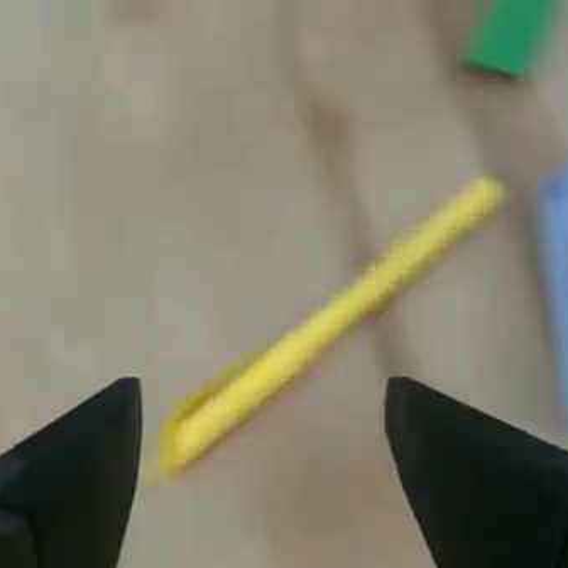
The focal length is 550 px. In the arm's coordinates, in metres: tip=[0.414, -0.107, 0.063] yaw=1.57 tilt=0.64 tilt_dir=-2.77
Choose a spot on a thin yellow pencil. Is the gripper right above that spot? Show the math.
Thin yellow pencil: at (330, 322)
Where the gripper would land: (307, 420)
Offset right in the picture ≈ 0.010 m
Offset up in the picture ≈ 0.030 m
Picture right, in the arm's axes = (cos(yaw), sin(yaw)) = (cos(1.57), sin(1.57)) = (0.001, 1.000)
Picture up, in the arm's axes = (-sin(yaw), cos(yaw)) = (-1.000, 0.001)
Move = offset right × picture right + offset up × picture up = 0.010 × (0.001, 1.000) + 0.030 × (-1.000, 0.001) = (-0.030, 0.010) m
Goal = tip + move = (0.414, -0.107) + (-0.030, 0.010) = (0.384, -0.097) m
Length of the move = √((-0.030)² + 0.010²) = 0.032 m
Lined up (within 0.02 m)? 0.032 ≥ 0.02, so no
